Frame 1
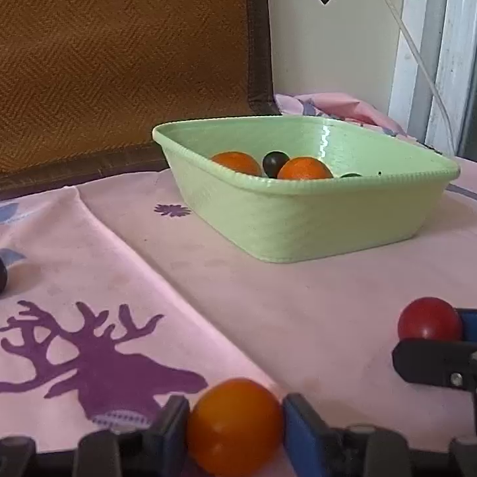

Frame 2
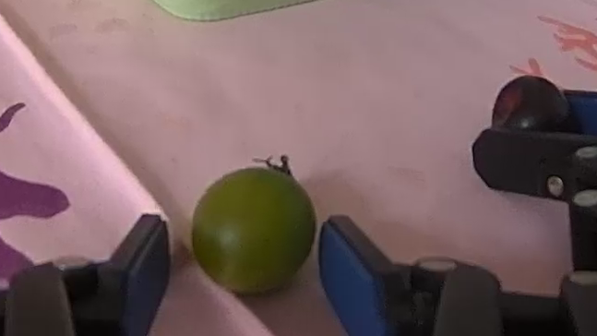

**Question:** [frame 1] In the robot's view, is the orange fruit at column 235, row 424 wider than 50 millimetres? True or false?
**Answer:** false

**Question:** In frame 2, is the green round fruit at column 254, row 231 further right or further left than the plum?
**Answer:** left

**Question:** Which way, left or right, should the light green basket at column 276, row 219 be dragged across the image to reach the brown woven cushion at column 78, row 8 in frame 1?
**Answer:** left

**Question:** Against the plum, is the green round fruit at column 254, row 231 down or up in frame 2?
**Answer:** down

